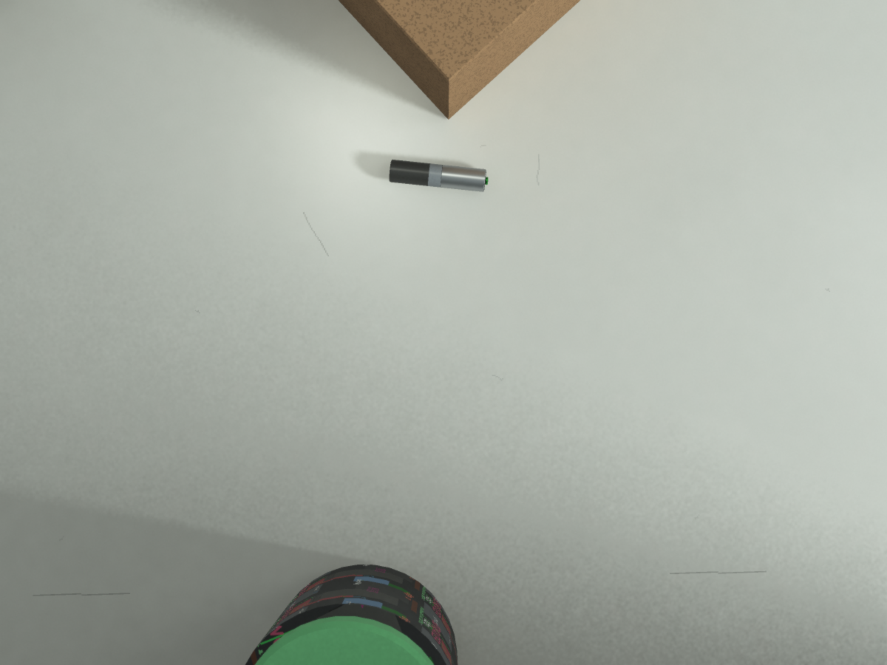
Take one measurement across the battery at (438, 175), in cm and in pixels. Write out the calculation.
True size ≈ 4.5 cm
Opposite edges: (389, 170), (487, 180)
Size in pixels = √((487 − 389)² + (180 − 170)²) = 99 px
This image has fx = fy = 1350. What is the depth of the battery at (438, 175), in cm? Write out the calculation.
Distance = focal length × true size / size in pixels = 1350 × 4.5 / 99 = 61.4 cm
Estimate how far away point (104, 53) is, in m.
0.630
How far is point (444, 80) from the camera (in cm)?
55.8
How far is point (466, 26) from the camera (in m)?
0.553
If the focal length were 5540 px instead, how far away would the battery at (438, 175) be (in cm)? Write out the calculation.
Distance = focal length × true size / size in pixels = 5540 × 4.5 / 99 = 251.8 cm
